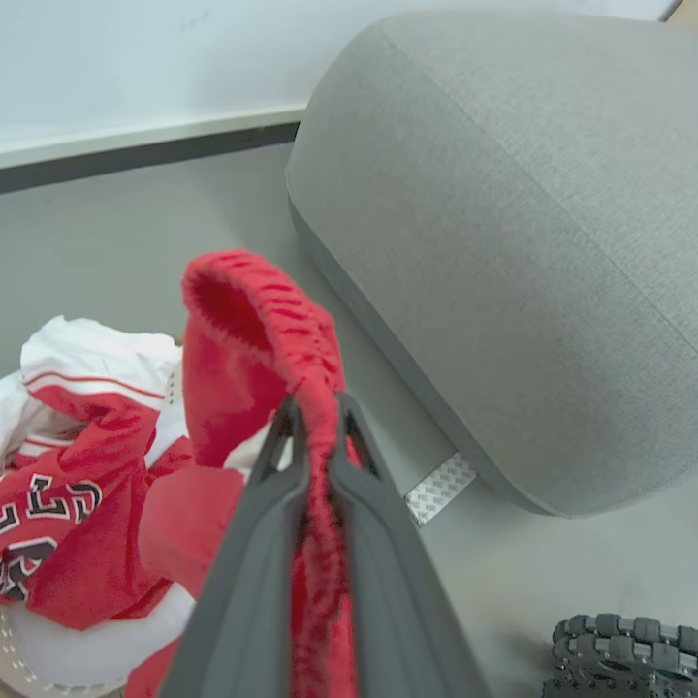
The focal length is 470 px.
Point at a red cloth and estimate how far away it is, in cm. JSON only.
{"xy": [59, 507], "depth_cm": 34.4}
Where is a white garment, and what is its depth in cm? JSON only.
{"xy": [80, 357], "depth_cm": 35.0}
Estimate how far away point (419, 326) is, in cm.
53.2
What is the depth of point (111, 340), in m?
0.40
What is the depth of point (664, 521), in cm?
69.7
